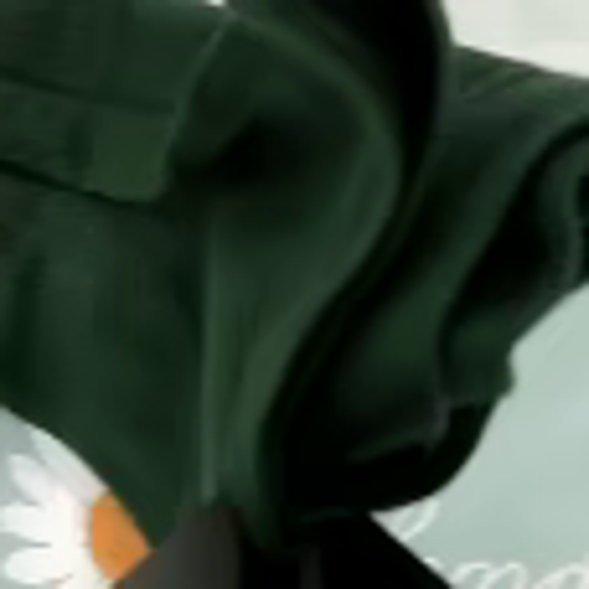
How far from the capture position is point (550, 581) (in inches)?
15.63

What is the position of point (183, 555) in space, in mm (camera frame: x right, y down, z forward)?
(-15, 34, 155)

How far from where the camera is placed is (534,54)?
398mm

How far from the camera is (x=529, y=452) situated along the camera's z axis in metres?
0.399

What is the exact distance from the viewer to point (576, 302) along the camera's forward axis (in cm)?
39.3

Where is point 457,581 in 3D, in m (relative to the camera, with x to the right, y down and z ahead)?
(0.056, 0.098, 0.408)

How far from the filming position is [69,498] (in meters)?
0.430

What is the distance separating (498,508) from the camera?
403 millimetres

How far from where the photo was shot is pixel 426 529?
1.352 ft

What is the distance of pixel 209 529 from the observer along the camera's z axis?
0.548 feet

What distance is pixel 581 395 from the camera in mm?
393
